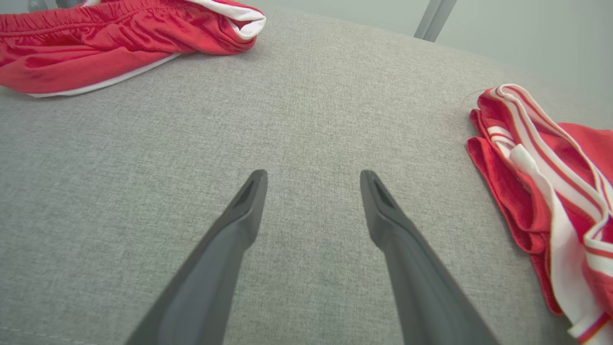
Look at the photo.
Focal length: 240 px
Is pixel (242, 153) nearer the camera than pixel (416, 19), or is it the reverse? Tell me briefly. It looks like pixel (242, 153) is nearer.
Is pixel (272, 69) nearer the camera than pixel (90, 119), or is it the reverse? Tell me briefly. It looks like pixel (90, 119) is nearer.
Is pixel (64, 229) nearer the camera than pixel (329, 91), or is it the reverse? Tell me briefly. It looks like pixel (64, 229) is nearer.
